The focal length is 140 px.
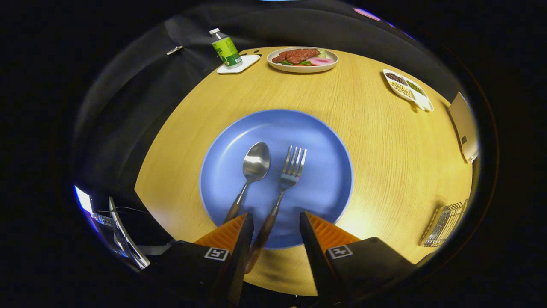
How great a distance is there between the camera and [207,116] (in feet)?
0.883

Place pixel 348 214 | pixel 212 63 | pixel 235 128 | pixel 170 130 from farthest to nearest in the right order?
pixel 212 63 > pixel 170 130 > pixel 235 128 > pixel 348 214

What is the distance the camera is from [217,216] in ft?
0.516

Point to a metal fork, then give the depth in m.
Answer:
(290, 169), 0.180 m

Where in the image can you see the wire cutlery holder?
(444, 225)

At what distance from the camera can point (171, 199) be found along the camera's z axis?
0.659 feet

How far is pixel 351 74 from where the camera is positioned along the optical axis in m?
0.257

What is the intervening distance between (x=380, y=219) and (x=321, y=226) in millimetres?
110

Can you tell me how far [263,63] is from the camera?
33.8 centimetres

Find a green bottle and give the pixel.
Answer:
(227, 49)

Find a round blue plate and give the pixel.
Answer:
(316, 180)

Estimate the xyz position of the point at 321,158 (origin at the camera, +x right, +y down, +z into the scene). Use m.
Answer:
(0.058, -0.002, 0.178)

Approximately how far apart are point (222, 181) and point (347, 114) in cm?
23.8

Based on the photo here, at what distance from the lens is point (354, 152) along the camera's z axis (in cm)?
18.3

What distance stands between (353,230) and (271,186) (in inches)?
5.13

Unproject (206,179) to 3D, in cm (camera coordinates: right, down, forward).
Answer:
(-10.2, 3.2, 18.4)

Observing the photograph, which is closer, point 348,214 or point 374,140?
point 348,214

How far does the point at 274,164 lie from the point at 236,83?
11.28 inches

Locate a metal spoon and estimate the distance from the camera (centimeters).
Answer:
[255,165], 18.8 centimeters

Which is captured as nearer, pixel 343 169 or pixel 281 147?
pixel 343 169

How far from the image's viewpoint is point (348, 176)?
5.76 inches

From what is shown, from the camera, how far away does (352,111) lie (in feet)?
0.696
